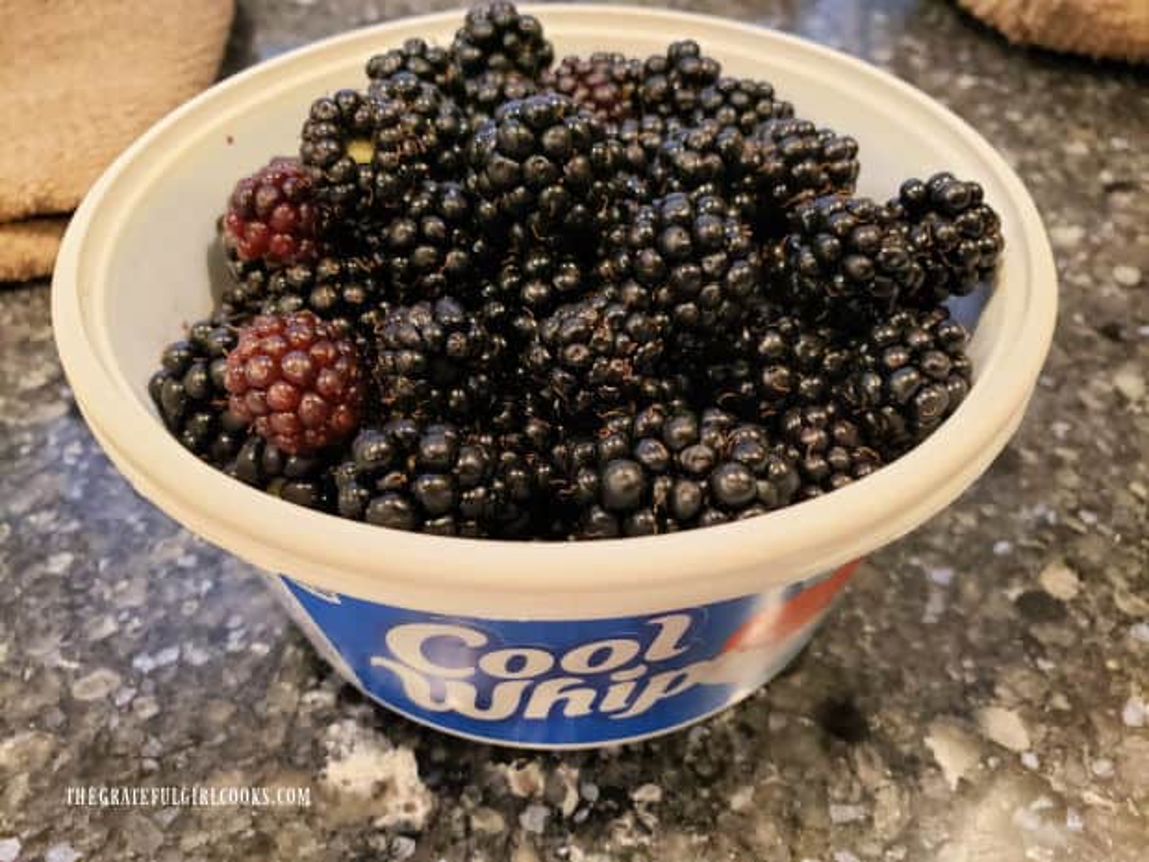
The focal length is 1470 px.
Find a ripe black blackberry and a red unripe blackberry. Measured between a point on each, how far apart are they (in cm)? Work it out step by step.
Ripe black blackberry: at (669, 473), depth ≈ 20.3 cm
Red unripe blackberry: at (295, 380), depth ≈ 20.9 cm
Difference in the image plane ≈ 5.4 cm
Depth difference = 20.9 - 20.3 = 0.6 cm
Distance = sqrt(difference in the image plane^2 + depth difference^2) = sqrt(5.4^2 + 0.6^2) = 5.4 cm
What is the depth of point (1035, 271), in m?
0.225
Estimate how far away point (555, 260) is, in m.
0.222
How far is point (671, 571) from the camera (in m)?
0.182
